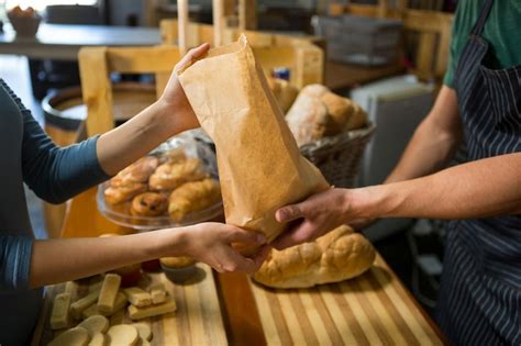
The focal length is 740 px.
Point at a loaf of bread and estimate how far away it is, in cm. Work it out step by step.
Pixel: (318, 260)
Edge pixels: (253, 277), (372, 247)
Apparent span = sqrt((372 - 253)^2 + (277 - 247)^2) = 123 px
True span ≈ 25.0 cm
Distance from the camera = focal length * true span / apparent span = 740 * 25.0 / 123 = 150.4 cm
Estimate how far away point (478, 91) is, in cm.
155.3
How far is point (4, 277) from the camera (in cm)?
120.0
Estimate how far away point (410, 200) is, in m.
1.362
